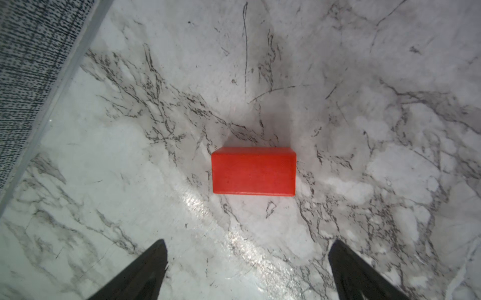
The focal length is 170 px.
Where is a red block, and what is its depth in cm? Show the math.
Pixel: (249, 170)
Endpoints: (212, 171), (295, 172)
Apparent size = √((295 - 212)² + (172 - 171)²) = 83 px
Actual size ≈ 5.9 cm
Distance from the camera = focal length · actual size / apparent size = 170 · 5.9 / 83 = 12.1 cm
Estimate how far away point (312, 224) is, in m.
0.153
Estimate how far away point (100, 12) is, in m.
0.142
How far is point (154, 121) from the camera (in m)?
0.152
